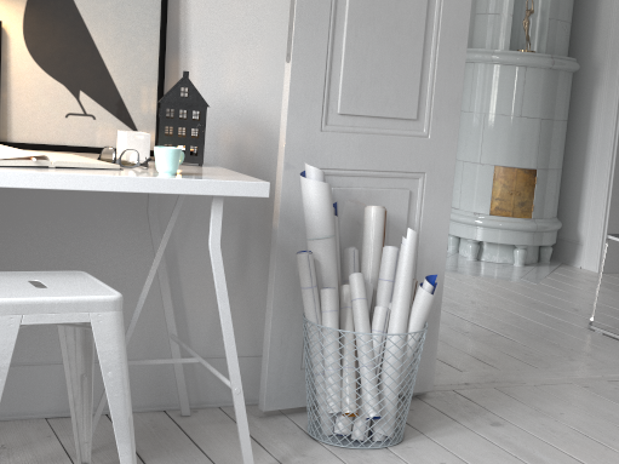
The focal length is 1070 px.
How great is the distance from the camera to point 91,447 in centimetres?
274

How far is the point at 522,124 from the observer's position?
21.6 ft

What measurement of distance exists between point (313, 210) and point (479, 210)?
12.3 ft

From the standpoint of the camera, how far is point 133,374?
3283mm

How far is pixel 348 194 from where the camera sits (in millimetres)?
3336

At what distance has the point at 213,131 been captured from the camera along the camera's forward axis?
3261 mm

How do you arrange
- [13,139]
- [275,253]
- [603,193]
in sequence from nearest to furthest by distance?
[13,139], [275,253], [603,193]

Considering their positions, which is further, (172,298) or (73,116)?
(172,298)

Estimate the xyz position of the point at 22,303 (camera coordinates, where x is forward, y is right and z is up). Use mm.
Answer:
(2282, -588, -147)

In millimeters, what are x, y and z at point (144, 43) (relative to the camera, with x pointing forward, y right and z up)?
(3073, -458, 530)

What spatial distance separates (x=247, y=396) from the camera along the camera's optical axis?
3.44m

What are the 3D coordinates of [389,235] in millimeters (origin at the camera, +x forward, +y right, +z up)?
(3447, 258, -12)

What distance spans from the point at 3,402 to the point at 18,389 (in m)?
0.06

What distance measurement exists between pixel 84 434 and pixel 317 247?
846 mm

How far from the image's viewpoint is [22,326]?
2.40 meters

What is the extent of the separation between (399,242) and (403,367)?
464 millimetres

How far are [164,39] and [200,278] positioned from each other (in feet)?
2.38

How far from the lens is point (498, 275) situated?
20.8 feet

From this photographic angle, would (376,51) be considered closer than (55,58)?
No

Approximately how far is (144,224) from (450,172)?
1.01 meters

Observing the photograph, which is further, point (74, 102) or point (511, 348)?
point (511, 348)

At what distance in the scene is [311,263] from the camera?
310cm

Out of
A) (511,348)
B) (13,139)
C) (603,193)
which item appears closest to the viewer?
(13,139)
